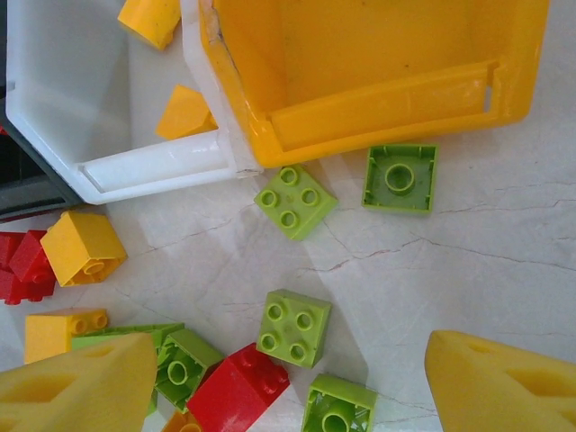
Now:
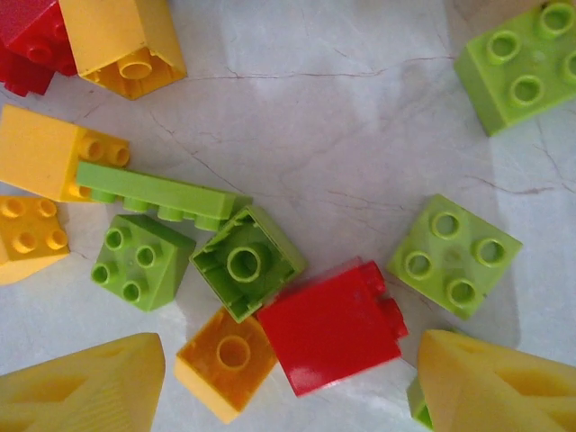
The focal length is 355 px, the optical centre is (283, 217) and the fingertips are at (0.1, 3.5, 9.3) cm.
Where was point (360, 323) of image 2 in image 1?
[239, 392]
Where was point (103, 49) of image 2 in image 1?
[70, 267]
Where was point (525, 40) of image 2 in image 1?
[280, 190]
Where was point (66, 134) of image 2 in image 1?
[60, 323]
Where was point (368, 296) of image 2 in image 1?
[238, 373]
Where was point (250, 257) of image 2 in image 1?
[180, 367]
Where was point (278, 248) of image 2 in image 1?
[191, 356]
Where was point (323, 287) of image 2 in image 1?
[214, 375]
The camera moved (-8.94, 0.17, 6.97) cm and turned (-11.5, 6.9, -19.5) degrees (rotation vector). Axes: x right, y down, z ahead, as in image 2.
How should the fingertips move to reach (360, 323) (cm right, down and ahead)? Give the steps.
Same point in image 1: (239, 392)
Lens distortion: small
Corrected for the turn = (239, 392) rotated by (11.5, -6.9, 19.5) degrees = (157, 285)
Disparity in x = 157 - 360 = -203 px
Pixels from centre = 157 - 283 = -126 px
Depth = (focal length * move right - pixels from centre * move ahead) / disparity = (355 * (-8.94) - (-126) * 6.97) / (-203) = (-3173.7 - (-878.22)) / (-203) = -2295.48 / (-203) = 11.3 cm
Right of the camera = (x - centre x) * depth / focal length = (360 - 283) * 11.3 / 355 = 2.5 cm
Down from the camera = (y - centre y) * depth / focal length = (323 - 217) * 11.3 / 355 = 3.4 cm
Offset = (right, down, depth) - fingertips = (2.5, 3.4, 11.3) - (0.1, 3.5, 9.3) = (2.4, -0.1, 2.0) cm
Between the fingers? no
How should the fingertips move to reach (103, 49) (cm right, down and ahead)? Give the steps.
Same point in image 1: (70, 267)
Lens distortion: small
Corrected for the turn = (70, 267) rotated by (11.5, -6.9, 19.5) degrees = (12, 109)
Disparity in x = 12 - 103 = -91 px
Pixels from centre = 12 - 283 = -271 px
Depth = (focal length * move right - pixels from centre * move ahead) / disparity = (355 * (-8.94) - (-271) * 6.97) / (-91) = (-3173.7 - (-1888.87)) / (-91) = -1284.83 / (-91) = 14.1 cm
Right of the camera ~ -7.3 cm
Down from the camera ~ -6.7 cm
Offset = (right, down, depth) - fingertips = (-7.3, -6.7, 14.1) - (0.1, 3.5, 9.3) = (-7.4, -10.2, 4.8) cm
Between the fingers? no
